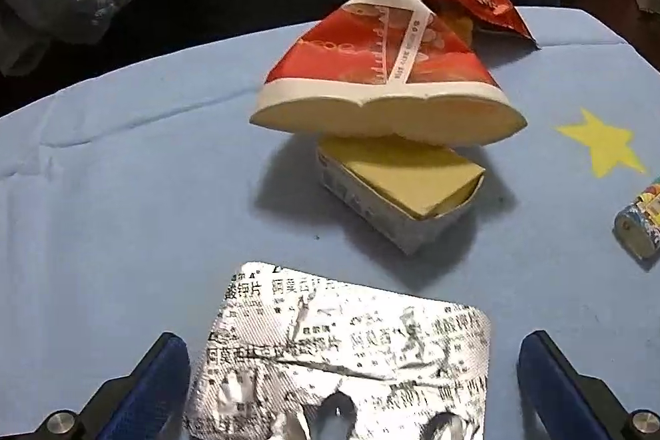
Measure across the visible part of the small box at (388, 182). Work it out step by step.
Real span: about 3.2 cm
Edges: (361, 215), (420, 144)
Span in pixels = sqrt((420 - 361)^2 + (215 - 144)^2) = 92 px
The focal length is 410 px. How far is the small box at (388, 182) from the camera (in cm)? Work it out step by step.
Depth = focal length * real span / span in pixels = 410 * 3.2 / 92 = 14.3 cm
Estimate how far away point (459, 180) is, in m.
0.13
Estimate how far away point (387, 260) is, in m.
0.14
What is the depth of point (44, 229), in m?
0.14
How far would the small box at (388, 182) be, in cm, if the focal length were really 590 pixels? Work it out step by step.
Depth = focal length * real span / span in pixels = 590 * 3.2 / 92 = 20.5 cm
